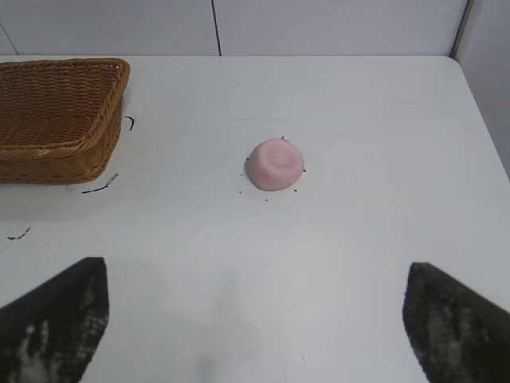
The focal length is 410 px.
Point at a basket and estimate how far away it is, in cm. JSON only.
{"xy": [56, 116], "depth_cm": 59.5}
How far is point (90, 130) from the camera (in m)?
0.46
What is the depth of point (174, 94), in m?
0.63
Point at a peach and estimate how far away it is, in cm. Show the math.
Position in the image: (275, 165)
Edges: (254, 185), (294, 145)
Span in pixels = √((294 − 254)² + (185 − 145)²) = 57 px
True span ≈ 6.7 cm
Distance = focal length × true span / span in pixels = 410 × 6.7 / 57 = 48.2 cm
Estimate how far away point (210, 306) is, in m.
0.39
